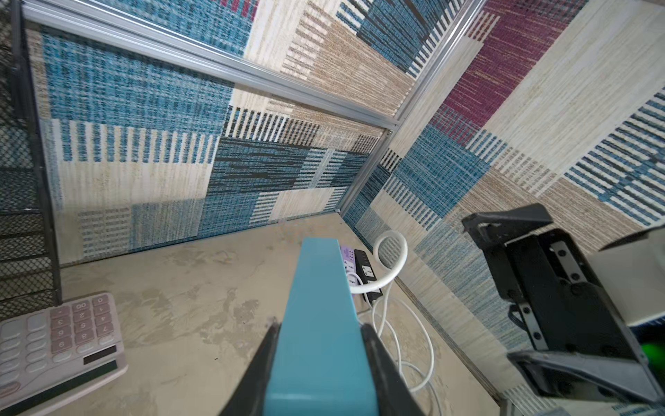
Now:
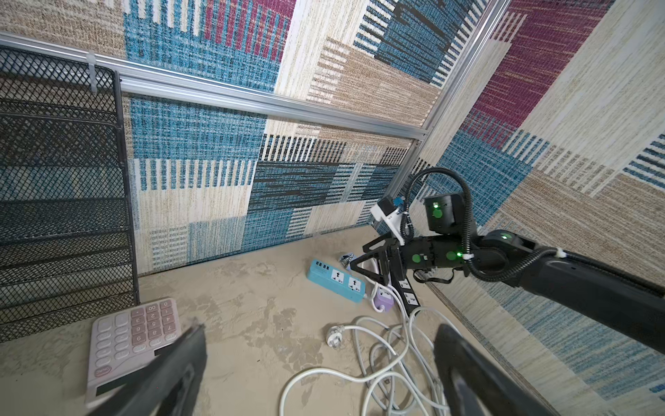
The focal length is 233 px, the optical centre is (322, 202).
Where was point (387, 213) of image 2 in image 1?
moved
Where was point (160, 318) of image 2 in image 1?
[92, 317]
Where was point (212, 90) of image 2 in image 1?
[162, 40]
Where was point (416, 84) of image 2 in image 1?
[394, 72]
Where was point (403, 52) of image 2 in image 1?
[385, 35]
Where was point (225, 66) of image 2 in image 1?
[183, 13]
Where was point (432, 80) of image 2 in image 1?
[408, 70]
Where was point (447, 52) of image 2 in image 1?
[425, 42]
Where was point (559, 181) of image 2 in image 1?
[512, 180]
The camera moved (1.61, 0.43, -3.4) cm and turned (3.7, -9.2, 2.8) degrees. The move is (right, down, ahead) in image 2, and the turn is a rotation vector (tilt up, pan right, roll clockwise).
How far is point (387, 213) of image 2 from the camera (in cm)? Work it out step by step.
Same point in image 1: it moved, so can't triangulate
Depth ≈ 44.9 cm
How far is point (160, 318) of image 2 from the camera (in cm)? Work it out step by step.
Same point in image 1: (92, 317)
Lens distortion: small, but non-square pixels can throw off triangulation
Depth ≈ 42.6 cm
